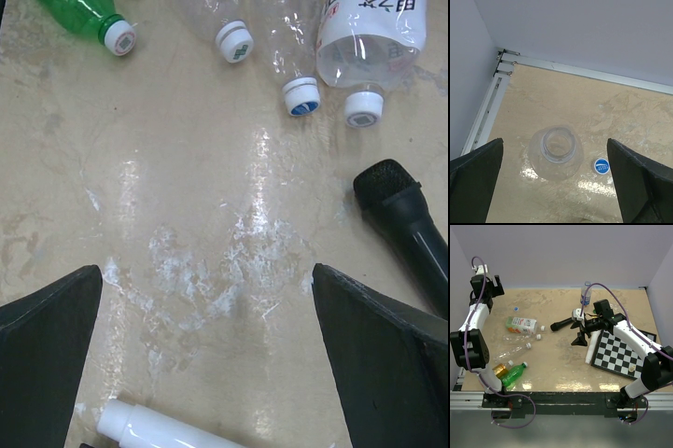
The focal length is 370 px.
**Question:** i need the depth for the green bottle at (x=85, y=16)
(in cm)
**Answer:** 34.2 cm.

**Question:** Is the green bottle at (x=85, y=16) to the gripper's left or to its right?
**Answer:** Left.

